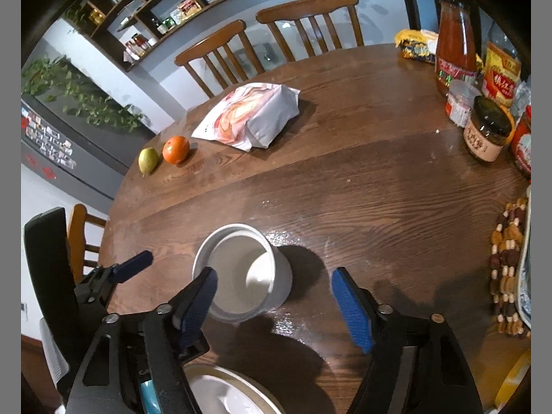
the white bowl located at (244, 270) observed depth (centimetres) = 20.6
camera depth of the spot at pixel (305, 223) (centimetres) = 21.1
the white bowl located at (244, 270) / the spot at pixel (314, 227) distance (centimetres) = 8.8
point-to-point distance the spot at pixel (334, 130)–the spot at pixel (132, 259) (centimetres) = 29.4
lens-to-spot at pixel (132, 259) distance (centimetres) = 16.6
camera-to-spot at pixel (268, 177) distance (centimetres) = 25.6
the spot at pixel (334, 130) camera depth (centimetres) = 24.2
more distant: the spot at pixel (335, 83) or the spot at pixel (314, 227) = spot at pixel (335, 83)
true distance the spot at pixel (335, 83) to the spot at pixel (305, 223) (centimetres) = 26.5
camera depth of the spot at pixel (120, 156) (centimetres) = 97.4
